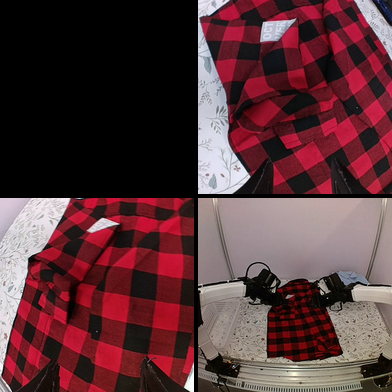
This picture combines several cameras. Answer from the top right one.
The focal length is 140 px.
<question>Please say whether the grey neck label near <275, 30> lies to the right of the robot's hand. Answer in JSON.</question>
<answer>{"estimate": false}</answer>
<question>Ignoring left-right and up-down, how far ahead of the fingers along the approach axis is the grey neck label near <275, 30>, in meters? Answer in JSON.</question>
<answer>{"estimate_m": 0.199}</answer>
